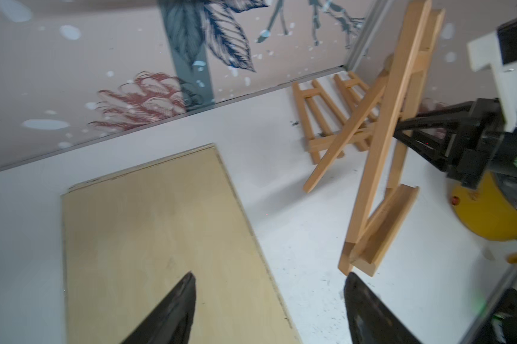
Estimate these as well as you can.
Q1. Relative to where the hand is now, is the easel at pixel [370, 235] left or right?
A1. Right.

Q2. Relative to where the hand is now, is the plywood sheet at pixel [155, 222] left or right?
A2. Left.

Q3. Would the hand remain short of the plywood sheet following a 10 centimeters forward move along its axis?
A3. Yep.

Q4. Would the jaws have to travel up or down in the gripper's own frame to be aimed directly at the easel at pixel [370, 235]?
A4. Down.

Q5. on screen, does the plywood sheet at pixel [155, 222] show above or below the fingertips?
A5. Above.

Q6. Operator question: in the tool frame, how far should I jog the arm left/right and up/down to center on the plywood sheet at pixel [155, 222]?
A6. 21.4 centimeters to the left and 17.1 centimeters down.

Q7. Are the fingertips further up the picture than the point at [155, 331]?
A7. Yep.

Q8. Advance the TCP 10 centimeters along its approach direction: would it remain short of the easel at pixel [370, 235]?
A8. Yep.

